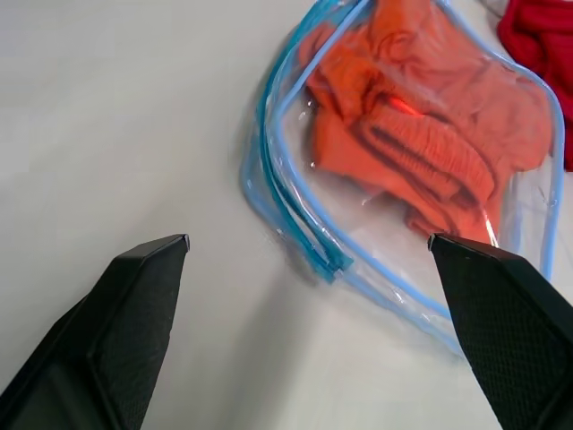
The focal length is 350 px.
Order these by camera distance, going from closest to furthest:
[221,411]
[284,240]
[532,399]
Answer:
[532,399], [221,411], [284,240]

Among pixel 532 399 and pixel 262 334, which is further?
pixel 262 334

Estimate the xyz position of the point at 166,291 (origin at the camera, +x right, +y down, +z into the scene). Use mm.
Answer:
(-28, 18, 84)

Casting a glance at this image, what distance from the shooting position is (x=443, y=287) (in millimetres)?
94

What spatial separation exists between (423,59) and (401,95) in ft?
0.14

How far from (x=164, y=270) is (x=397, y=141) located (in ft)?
0.50

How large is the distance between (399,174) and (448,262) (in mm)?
110

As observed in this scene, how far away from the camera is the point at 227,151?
7.62 inches

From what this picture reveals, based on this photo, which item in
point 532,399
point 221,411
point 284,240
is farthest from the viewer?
point 284,240

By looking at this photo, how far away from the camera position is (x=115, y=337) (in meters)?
0.06

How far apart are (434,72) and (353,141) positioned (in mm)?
91

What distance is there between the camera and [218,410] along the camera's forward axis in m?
0.13

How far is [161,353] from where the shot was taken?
8.0 centimetres

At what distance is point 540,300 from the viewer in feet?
0.20

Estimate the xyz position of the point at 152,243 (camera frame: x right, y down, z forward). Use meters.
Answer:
(-0.033, 0.007, 0.091)

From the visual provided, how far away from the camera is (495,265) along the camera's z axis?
0.07m

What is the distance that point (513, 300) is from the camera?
0.07 m

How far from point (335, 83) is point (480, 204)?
0.11m

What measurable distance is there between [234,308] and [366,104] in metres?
0.13

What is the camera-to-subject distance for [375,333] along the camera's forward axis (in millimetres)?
178

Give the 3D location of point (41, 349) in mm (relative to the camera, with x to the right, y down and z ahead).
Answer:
(-39, 22, 56)

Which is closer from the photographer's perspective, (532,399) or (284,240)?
(532,399)

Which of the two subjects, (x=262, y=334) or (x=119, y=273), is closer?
(x=119, y=273)
